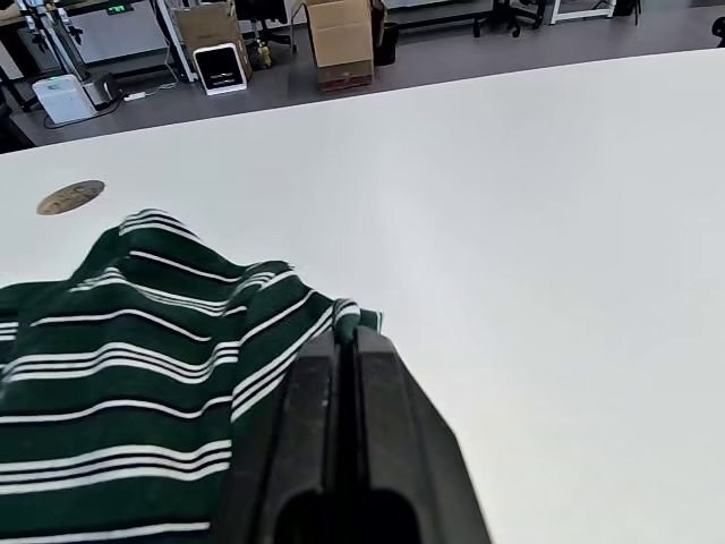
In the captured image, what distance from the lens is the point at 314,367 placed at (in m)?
0.07

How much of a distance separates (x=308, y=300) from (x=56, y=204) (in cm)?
30.4

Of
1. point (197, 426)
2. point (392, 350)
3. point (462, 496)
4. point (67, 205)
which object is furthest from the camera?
point (67, 205)

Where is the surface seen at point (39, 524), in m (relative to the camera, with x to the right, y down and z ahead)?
(-0.093, 0.066, 0.096)

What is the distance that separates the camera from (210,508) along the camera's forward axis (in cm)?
10.0

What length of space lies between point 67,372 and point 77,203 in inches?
9.66

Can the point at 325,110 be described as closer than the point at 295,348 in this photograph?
No

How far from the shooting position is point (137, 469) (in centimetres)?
10.4

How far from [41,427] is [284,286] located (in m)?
0.10

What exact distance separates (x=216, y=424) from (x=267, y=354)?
29 mm

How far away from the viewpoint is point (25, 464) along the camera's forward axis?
10.6cm

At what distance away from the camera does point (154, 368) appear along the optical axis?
0.13 m

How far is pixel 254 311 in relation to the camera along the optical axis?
0.485 ft

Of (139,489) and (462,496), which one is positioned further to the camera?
(139,489)

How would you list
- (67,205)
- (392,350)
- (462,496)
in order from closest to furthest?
(462,496) → (392,350) → (67,205)

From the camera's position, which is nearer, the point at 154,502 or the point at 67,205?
the point at 154,502

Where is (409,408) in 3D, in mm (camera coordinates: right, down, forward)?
(9, 21, 64)

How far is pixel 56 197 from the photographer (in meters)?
0.31

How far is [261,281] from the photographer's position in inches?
6.57

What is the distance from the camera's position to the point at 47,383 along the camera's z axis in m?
0.12

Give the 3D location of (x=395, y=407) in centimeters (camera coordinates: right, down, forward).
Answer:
(0.7, 2.0, 6.3)

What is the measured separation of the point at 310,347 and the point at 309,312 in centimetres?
6.2
